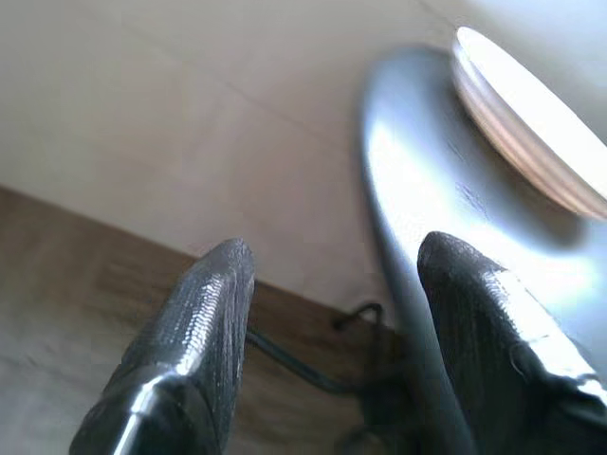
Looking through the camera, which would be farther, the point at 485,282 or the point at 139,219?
the point at 139,219

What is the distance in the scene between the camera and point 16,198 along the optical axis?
0.836 metres

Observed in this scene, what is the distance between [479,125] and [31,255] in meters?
0.878

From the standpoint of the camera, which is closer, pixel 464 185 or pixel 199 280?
pixel 199 280

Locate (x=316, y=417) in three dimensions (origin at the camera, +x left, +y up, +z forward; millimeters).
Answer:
(-29, -435, 856)

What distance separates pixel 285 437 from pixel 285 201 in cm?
49.8

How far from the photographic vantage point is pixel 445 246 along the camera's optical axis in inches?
3.53

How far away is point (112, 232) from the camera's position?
2.863ft

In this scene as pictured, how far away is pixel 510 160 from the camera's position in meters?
0.309

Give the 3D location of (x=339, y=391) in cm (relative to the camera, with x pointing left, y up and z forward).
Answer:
(-8.5, -40.4, 91.7)

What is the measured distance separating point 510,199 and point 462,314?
0.255 m

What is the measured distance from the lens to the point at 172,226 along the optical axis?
85.6cm

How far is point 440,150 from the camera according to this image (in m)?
0.295

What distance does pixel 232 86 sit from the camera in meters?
0.568

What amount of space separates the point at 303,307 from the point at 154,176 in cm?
49.2

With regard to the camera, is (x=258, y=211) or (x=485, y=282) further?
(x=258, y=211)

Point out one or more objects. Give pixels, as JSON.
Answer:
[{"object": "plate", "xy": [531, 123]}]

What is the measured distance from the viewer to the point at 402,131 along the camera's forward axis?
0.951 feet
